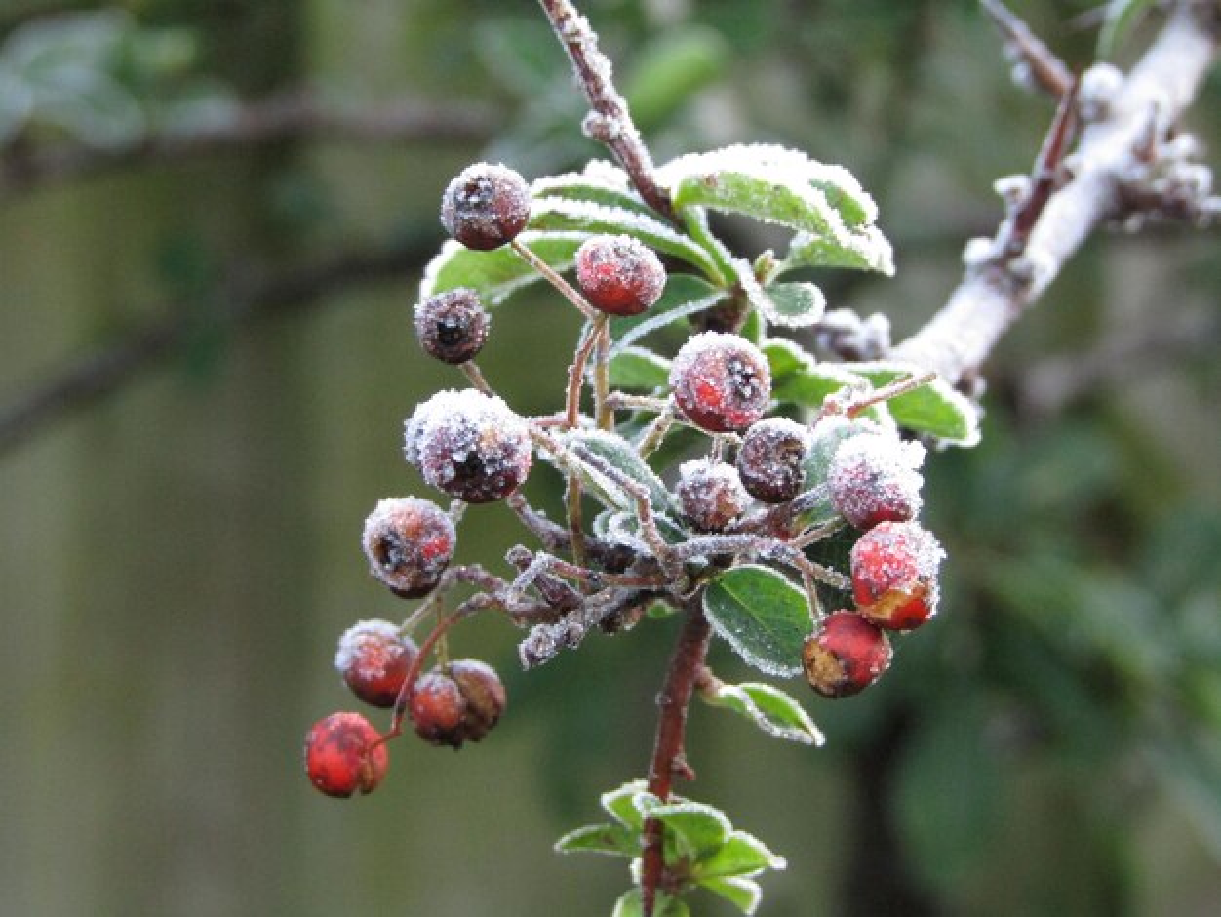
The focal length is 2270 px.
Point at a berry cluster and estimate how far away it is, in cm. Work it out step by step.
Pixel: (617, 545)
Edges: (365, 551), (915, 445)
Size in pixels = sqrt((915 - 365)**2 + (551 - 445)**2) = 560 px
Physical size ~ 4.2 cm
Depth = focal length * physical size / size in pixels = 2270 * 4.2 / 560 = 17.0 cm
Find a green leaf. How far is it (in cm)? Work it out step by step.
Pixel: (787, 199)
Edges: (677, 159), (888, 242)
Size in pixels = sqrt((888 - 677)**2 + (242 - 159)**2) = 227 px
Physical size ~ 1.8 cm
Depth = focal length * physical size / size in pixels = 2270 * 1.8 / 227 = 18.0 cm
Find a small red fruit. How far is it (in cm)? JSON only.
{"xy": [896, 574], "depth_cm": 16.2}
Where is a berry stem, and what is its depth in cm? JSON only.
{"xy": [554, 279], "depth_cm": 17.6}
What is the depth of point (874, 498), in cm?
16.4
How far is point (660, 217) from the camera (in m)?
0.196
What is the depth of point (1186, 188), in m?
0.231
